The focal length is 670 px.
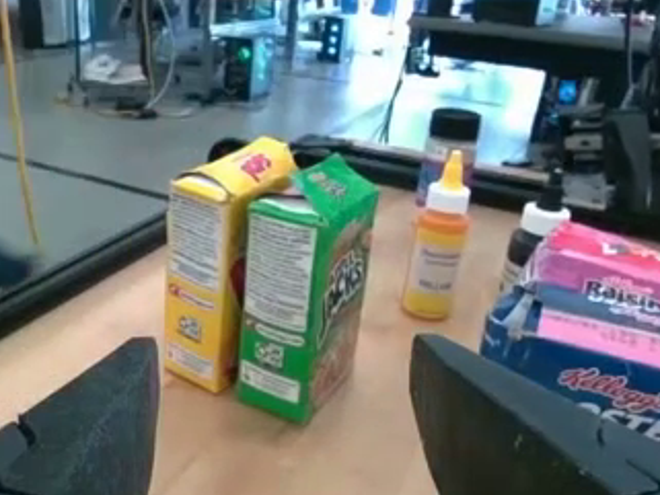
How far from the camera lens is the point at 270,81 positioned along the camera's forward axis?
210.20 inches

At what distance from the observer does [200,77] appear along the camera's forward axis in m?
5.219

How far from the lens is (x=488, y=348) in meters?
0.249

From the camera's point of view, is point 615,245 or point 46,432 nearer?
point 46,432

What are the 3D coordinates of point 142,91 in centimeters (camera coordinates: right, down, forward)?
(-143.8, -120.2, 494.4)

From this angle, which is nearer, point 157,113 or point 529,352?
point 529,352

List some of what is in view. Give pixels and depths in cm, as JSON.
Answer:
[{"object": "cartons", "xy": [276, 286], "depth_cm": 33.2}]

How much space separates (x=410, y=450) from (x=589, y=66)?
969mm

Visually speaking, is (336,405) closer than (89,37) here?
Yes

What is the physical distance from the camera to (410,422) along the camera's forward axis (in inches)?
14.78

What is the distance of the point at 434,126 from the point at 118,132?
12.525 ft

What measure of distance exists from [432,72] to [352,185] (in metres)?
1.047

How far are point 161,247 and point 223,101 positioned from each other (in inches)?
186.59

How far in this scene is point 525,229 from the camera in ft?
1.453

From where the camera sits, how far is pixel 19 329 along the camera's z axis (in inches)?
16.03

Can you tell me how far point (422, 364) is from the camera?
0.346 feet

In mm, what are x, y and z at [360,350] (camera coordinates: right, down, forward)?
(18, 66, 440)

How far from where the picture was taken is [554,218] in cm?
43.6
